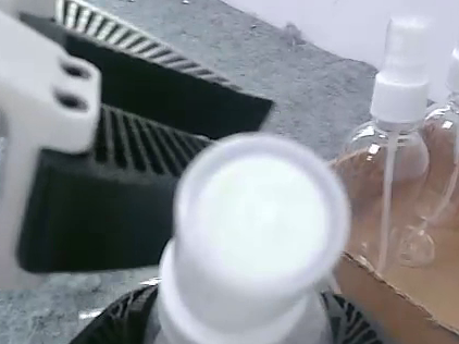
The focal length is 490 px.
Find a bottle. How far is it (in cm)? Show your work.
Location: (381, 164)
Edge pixels: (354, 131), (427, 156)
Apparent size = sqrt((427 - 354)**2 + (156 - 131)**2) = 77 px
True size ~ 3.5 cm
Depth = focal length * true size / apparent size = 490 * 3.5 / 77 = 22.3 cm
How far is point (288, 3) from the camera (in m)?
0.577
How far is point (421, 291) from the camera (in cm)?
28.6
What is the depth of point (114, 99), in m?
0.121
